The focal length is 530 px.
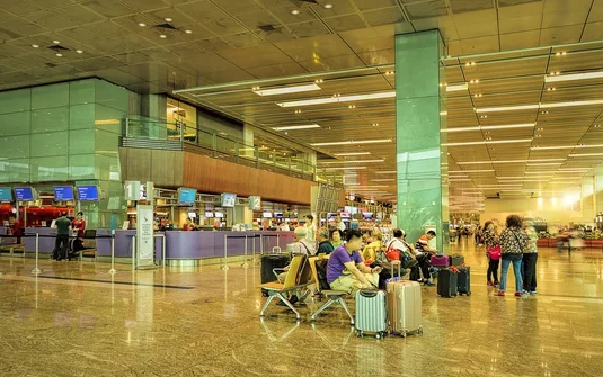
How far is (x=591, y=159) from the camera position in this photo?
3149 cm

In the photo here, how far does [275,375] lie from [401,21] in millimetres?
9079

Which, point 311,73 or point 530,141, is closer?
point 311,73

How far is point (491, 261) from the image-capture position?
35.7 feet

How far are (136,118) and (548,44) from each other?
39.7 feet

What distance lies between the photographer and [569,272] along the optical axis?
14479mm

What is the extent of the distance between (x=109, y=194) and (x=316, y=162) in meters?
16.4

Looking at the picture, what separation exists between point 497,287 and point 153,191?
1035cm

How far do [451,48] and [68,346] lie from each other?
11.0 meters

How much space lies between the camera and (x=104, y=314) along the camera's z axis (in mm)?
6994

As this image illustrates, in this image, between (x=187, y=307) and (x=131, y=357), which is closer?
(x=131, y=357)

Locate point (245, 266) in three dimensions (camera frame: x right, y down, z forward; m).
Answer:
(-1.63, 2.24, 15.19)

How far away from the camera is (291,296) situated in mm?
8072

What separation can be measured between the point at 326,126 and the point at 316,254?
14029 millimetres

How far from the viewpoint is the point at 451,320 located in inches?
270

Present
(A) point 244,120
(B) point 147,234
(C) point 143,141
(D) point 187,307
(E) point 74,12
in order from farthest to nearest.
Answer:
1. (A) point 244,120
2. (C) point 143,141
3. (B) point 147,234
4. (E) point 74,12
5. (D) point 187,307

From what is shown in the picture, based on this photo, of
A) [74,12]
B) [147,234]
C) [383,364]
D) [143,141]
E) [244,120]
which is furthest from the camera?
[244,120]

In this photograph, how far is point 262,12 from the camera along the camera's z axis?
36.3 feet

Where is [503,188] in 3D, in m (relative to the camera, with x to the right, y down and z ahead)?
(18.63, 0.00, 49.27)

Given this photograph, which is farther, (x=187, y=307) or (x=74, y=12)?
(x=74, y=12)

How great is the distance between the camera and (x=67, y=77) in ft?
53.8

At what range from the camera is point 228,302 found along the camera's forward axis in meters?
8.24

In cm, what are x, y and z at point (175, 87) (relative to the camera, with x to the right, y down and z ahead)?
(-415, -334, 1733)
